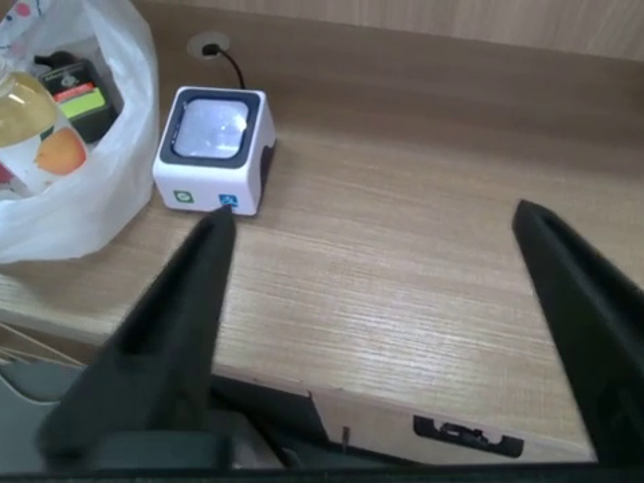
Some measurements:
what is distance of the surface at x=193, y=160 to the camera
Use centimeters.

43.1 centimeters

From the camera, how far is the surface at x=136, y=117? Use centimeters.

44.1 centimeters

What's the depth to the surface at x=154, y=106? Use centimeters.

45.3 centimeters

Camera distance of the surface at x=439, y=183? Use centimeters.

48.4 centimeters

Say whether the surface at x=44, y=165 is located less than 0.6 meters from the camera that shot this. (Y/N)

Y

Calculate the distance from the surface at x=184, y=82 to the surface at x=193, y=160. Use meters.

0.203 meters

